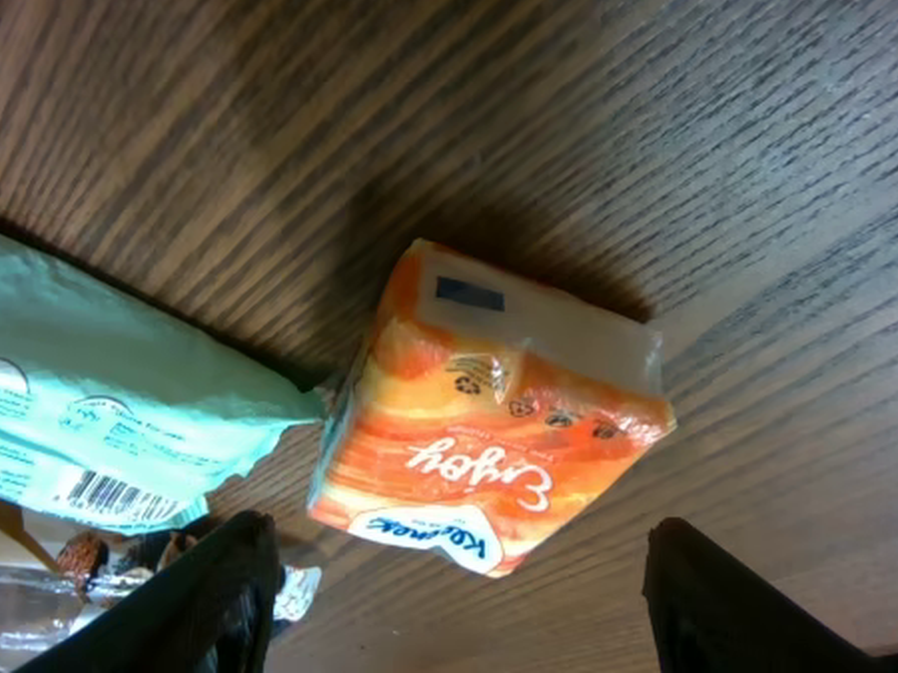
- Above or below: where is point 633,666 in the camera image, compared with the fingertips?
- Below
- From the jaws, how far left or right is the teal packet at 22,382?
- 8.1 centimetres left
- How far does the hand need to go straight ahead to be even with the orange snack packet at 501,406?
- Around 2.3 centimetres
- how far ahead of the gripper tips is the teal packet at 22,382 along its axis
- Around 2.9 centimetres
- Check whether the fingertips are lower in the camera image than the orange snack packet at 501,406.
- Yes
